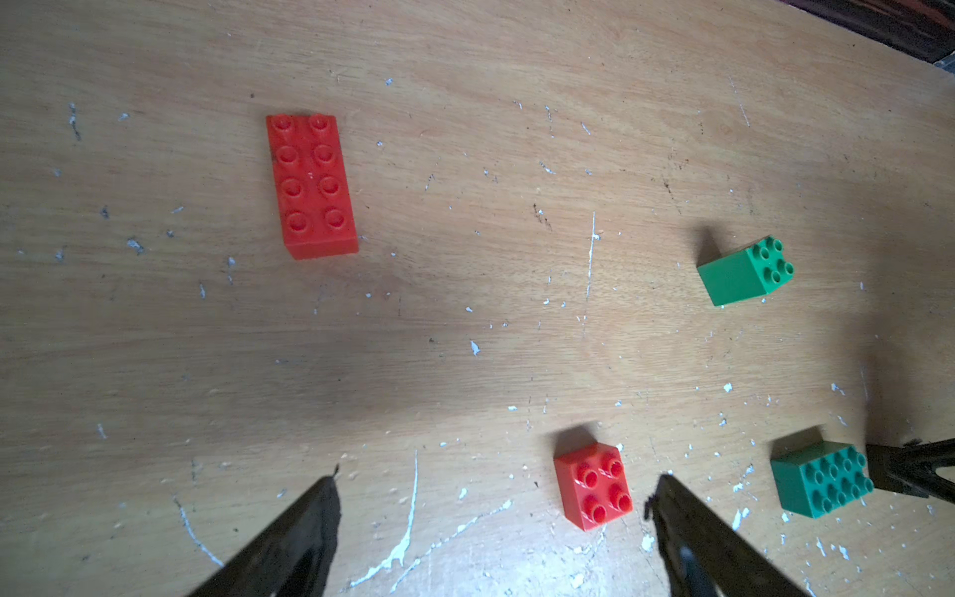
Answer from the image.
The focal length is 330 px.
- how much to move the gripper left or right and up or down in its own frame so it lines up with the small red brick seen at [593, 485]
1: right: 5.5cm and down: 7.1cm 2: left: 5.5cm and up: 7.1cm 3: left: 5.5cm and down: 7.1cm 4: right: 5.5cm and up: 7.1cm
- 1
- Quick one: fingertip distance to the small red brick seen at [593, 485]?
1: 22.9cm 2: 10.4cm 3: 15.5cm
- 2
